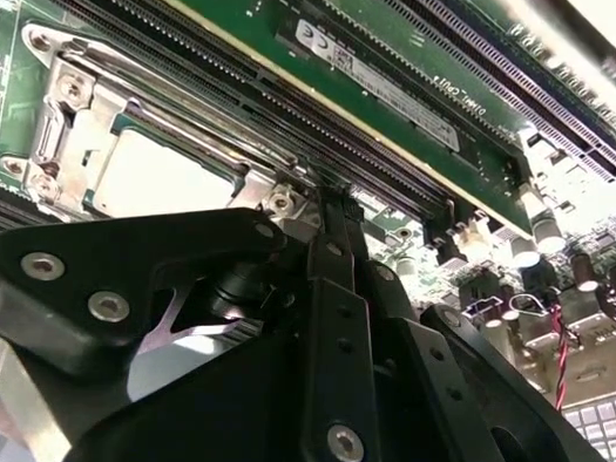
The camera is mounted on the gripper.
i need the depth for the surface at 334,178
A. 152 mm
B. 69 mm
A. 152 mm

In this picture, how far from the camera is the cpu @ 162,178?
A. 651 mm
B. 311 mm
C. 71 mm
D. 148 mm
D. 148 mm

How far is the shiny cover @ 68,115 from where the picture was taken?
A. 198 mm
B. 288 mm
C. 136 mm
C. 136 mm

